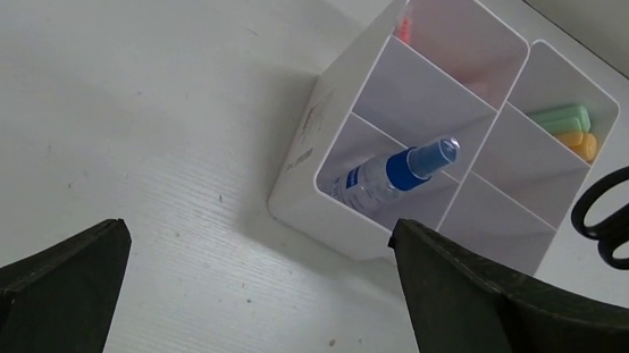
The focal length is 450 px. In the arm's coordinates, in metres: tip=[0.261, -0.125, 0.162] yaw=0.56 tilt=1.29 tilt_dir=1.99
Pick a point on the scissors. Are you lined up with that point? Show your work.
Scissors: pixel (617, 229)
Going straight down, the gripper lands at: (161, 285)
Offset right in the picture ≈ 0.209 m
Offset up in the picture ≈ 0.021 m
Picture right, in the arm's axes = (cos(yaw), sin(yaw)) = (cos(0.56), sin(0.56)) = (0.847, 0.531)
Picture up, in the arm's axes = (-sin(yaw), cos(yaw)) = (-0.531, 0.847)
Move = offset right × picture right + offset up × picture up = 0.209 × (0.847, 0.531) + 0.021 × (-0.531, 0.847) = (0.166, 0.129) m
Target = tip + move = (0.261, -0.125) + (0.166, 0.129) = (0.427, 0.004) m
Length of the move = √(0.166² + 0.129²) = 0.210 m
Lined up (within 0.02 m)? 0.210 ≥ 0.02, so no
